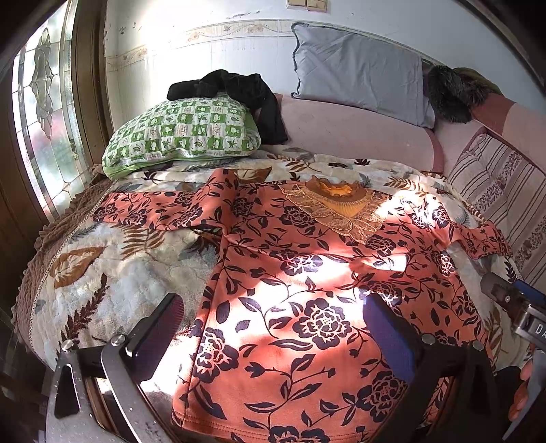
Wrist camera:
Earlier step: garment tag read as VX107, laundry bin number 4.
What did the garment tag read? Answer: The garment tag read VX107.
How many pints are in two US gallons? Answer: There are 16 US pints in two US gallons.
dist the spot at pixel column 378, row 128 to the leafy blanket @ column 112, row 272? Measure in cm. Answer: The actual distance between the spot at pixel column 378, row 128 and the leafy blanket @ column 112, row 272 is close to 88 centimeters.
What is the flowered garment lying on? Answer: It is lying on a bed covering with a leaf pattern.
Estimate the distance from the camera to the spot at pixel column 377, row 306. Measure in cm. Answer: The scene depth at the spot at pixel column 377, row 306 is 9 centimeters.
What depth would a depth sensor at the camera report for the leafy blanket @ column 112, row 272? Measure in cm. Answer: Measured from the camera, the leafy blanket @ column 112, row 272 is 28 centimeters away.
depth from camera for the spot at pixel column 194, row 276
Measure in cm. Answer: The distance between the camera and the spot at pixel column 194, row 276 comes out to 30 centimeters.
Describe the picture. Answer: An orange garment with dark flowers is spread out on a leaf-patterned bed covering, with pillows and dark cloth behind it and gripper jaws in the foreground.
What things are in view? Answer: Garment, bedding, pillows, dark cloth, patterned window, gripper jaws
